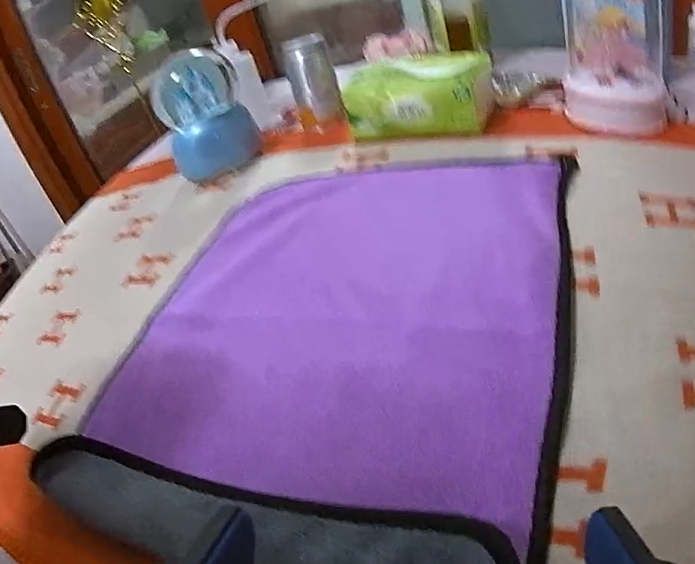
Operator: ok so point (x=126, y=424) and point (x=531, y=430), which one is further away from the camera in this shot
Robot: point (x=126, y=424)
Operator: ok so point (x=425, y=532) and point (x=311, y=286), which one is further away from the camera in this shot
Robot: point (x=311, y=286)
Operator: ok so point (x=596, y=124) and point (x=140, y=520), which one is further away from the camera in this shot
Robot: point (x=596, y=124)
